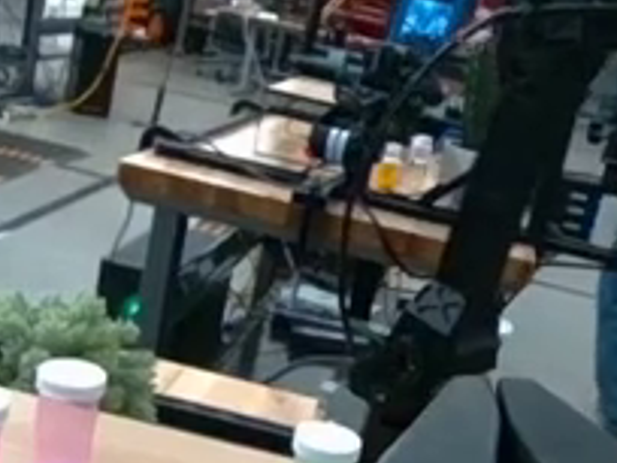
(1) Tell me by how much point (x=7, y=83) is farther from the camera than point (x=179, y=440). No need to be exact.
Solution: approx. 17 ft
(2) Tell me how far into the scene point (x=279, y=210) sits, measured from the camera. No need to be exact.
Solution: approx. 6 ft
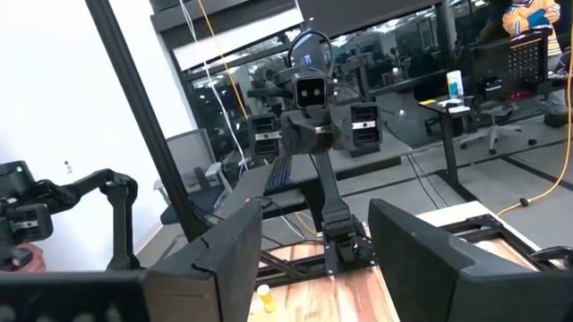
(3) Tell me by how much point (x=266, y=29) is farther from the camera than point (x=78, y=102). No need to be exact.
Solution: approx. 2 ft
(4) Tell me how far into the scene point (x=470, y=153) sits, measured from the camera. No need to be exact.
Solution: approx. 11 ft
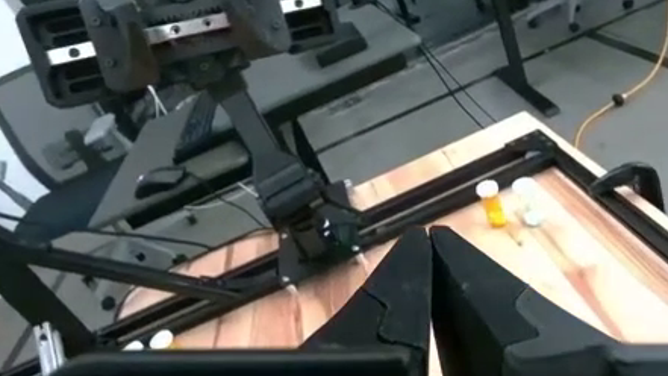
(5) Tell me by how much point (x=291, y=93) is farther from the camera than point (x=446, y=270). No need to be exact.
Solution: approx. 3 ft
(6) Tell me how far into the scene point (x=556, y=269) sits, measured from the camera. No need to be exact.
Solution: approx. 2 ft
